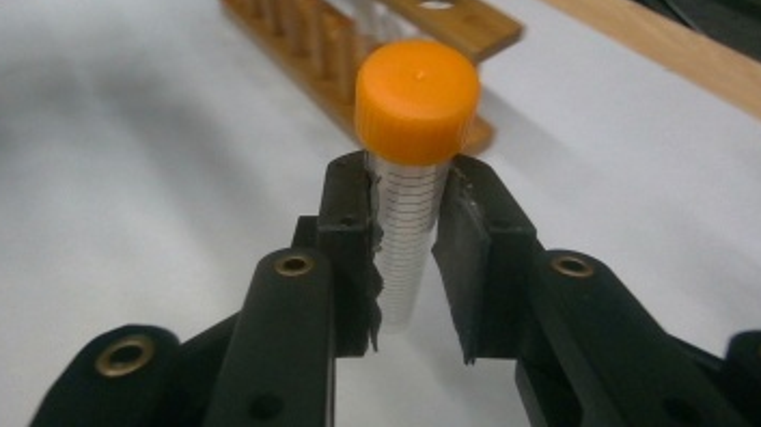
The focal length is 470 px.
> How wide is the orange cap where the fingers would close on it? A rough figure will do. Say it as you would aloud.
seventeen millimetres
